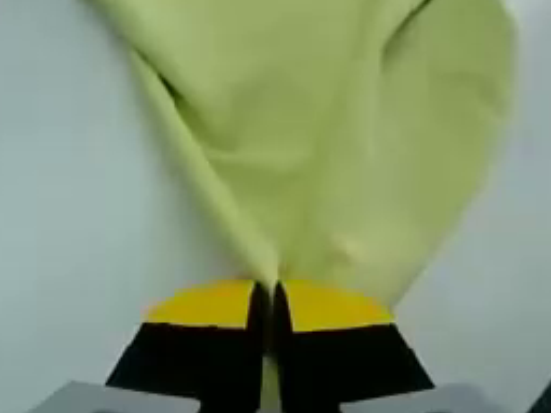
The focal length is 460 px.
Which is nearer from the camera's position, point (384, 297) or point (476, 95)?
point (384, 297)

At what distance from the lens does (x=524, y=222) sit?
19.1 centimetres

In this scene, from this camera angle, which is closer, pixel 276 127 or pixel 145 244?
pixel 145 244

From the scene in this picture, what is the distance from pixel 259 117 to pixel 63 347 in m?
0.108

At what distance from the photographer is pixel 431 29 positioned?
214mm

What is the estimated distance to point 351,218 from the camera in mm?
158

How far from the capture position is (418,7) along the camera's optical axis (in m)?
0.218

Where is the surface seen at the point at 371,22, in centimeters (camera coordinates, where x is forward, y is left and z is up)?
(20.0, -4.6, 8.5)

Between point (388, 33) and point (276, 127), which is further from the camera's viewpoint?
point (388, 33)

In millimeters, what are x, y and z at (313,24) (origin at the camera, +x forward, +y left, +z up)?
(194, -18, 81)

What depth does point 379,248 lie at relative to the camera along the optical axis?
0.160m

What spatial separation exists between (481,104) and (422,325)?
0.113 meters

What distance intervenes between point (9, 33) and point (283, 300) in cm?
15.3

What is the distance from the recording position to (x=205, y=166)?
0.155 m

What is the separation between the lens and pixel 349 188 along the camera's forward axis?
0.163 m

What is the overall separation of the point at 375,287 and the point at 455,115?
9.4 centimetres

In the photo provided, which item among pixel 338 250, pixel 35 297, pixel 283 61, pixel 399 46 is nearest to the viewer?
pixel 35 297

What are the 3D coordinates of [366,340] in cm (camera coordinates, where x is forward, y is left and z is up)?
(9.1, -1.9, -2.9)

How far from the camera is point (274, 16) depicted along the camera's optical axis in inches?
7.53

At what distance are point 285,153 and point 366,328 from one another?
8.6 cm

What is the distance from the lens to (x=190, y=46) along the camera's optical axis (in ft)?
0.562

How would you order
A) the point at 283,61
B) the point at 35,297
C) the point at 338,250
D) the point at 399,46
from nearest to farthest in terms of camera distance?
the point at 35,297, the point at 338,250, the point at 283,61, the point at 399,46

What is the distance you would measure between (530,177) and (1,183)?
0.230 m
